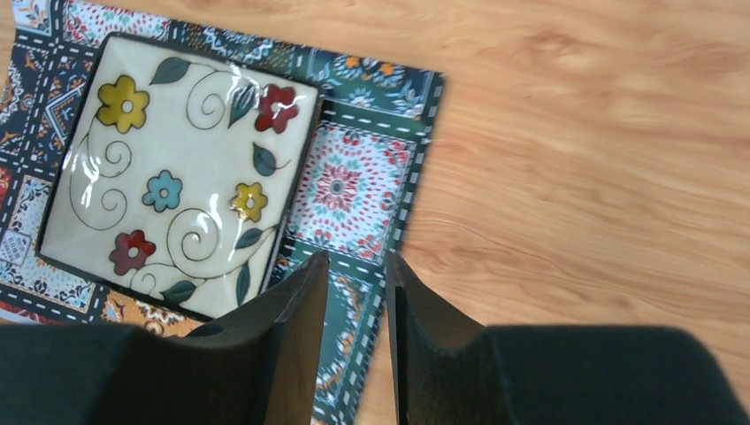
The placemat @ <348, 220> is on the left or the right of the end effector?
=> left
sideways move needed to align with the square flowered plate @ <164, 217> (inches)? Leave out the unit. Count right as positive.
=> -6.7
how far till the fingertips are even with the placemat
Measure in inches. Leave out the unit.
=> 4.5
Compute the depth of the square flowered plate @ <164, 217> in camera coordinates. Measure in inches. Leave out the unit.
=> 12.7
